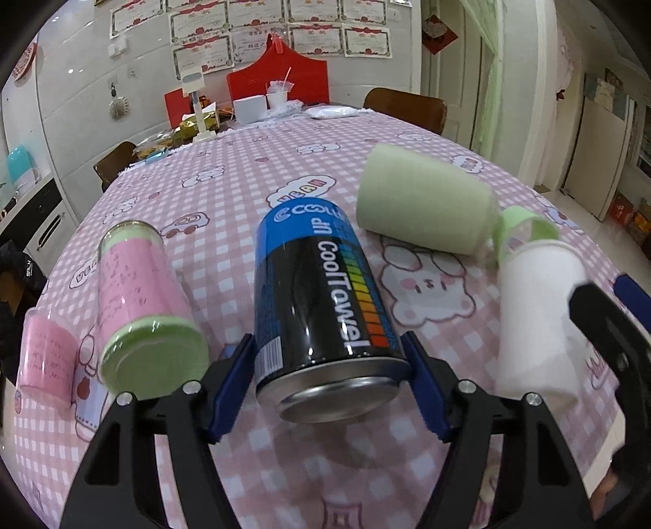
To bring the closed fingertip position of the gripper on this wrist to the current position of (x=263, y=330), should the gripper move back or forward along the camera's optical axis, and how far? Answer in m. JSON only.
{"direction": "back", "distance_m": 0.037}

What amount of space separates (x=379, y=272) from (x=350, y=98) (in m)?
1.288

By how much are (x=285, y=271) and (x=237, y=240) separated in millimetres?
145

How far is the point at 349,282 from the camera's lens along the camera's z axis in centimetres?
9.8

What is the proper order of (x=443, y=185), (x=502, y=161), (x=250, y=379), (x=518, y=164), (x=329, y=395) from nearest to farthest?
(x=329, y=395) < (x=250, y=379) < (x=443, y=185) < (x=518, y=164) < (x=502, y=161)

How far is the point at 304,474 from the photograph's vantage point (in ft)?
0.310

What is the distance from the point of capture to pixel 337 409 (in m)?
0.087

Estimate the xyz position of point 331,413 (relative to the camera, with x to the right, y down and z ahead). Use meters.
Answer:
(0.002, 0.057, 0.090)

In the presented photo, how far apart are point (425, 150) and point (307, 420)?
45.9 cm

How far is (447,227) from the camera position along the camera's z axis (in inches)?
6.48

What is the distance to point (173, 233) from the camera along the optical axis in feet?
0.813

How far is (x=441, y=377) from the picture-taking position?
0.254 feet

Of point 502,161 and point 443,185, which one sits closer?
point 443,185

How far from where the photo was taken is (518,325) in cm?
10.1

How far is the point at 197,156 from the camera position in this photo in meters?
0.458

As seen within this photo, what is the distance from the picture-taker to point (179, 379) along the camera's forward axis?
11.2 centimetres

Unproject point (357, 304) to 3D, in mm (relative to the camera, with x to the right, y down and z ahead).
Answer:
(11, 12, 90)

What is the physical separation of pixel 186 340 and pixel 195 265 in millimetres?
120

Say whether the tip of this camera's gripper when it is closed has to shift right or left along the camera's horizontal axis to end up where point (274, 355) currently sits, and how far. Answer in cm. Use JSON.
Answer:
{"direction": "left", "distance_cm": 1.8}

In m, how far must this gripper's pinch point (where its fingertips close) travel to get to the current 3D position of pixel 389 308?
0.056

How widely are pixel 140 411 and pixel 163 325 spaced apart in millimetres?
43

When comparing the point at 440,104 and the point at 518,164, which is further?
the point at 518,164

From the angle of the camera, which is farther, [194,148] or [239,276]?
[194,148]

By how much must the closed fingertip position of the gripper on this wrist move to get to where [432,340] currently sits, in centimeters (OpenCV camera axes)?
(6.7, 0.9, 1.5)

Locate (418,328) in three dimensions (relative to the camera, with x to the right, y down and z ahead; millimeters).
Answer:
(59, 36, 152)

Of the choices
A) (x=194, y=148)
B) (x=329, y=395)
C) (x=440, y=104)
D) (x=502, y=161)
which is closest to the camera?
(x=329, y=395)

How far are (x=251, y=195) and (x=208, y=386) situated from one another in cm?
26.4
